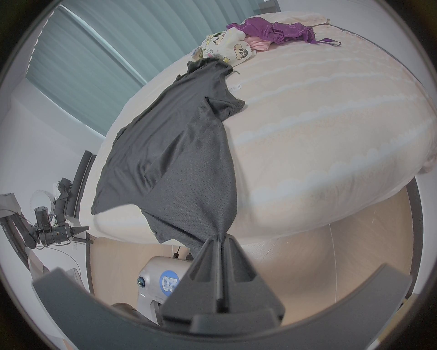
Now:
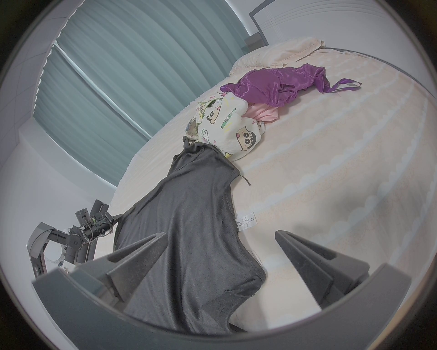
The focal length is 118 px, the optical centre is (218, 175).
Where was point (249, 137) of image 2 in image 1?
[243, 51]
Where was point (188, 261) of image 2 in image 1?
[184, 120]
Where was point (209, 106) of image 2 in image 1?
[215, 36]
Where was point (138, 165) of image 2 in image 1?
[135, 102]
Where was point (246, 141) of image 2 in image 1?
[240, 52]
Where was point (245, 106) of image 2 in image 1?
[243, 34]
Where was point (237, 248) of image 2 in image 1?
[226, 98]
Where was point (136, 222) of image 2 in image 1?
[135, 129]
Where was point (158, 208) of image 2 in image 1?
[160, 107]
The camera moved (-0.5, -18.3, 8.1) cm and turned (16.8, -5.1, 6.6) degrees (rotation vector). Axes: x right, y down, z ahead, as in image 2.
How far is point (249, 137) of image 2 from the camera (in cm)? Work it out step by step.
Same point in image 1: (243, 51)
Lens distortion: too large to triangulate
Estimated depth ≈ 21.4 cm
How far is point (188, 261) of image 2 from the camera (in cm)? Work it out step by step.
Same point in image 1: (184, 120)
Lens distortion: too large to triangulate
Estimated depth ≈ 17.1 cm
